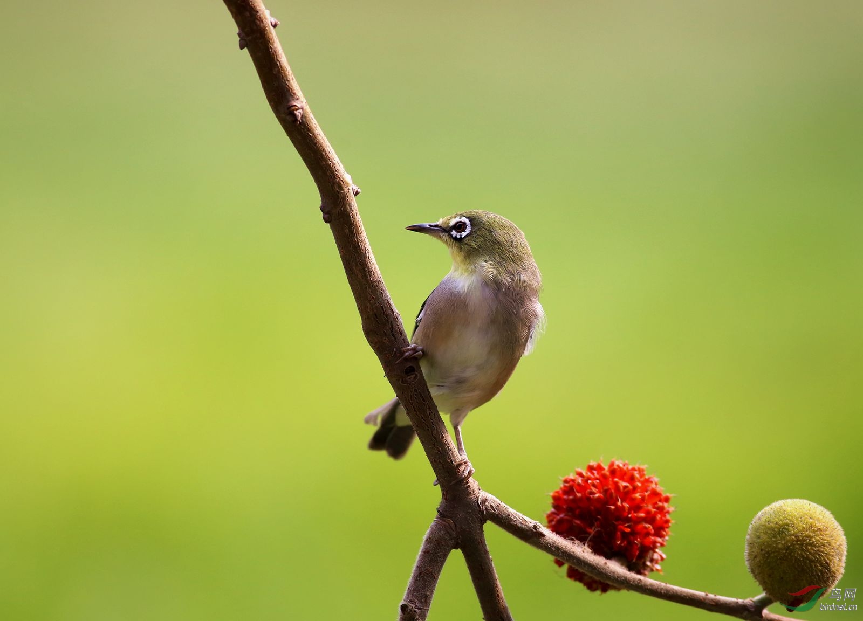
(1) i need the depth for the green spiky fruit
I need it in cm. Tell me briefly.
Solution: Looks like 29.8 centimeters.
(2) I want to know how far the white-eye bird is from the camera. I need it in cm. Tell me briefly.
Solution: Estimated at 37.0 centimeters.
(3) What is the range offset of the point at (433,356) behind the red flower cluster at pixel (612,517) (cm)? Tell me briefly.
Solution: Roughly 5.5 centimeters farther from the camera.
